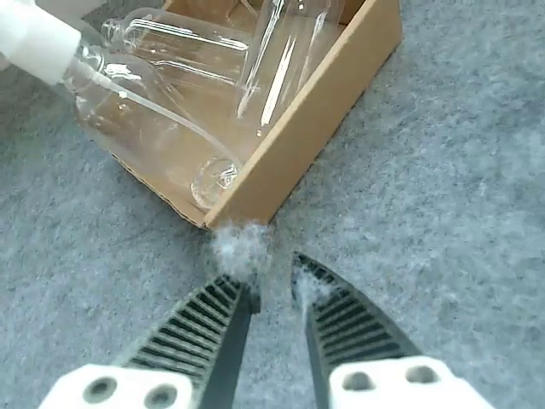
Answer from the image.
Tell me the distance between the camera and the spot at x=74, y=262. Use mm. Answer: 262 millimeters, roughly.
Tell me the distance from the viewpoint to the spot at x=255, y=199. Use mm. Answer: I'd say 186 millimeters.
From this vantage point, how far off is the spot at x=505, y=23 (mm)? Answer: That's 191 millimeters.
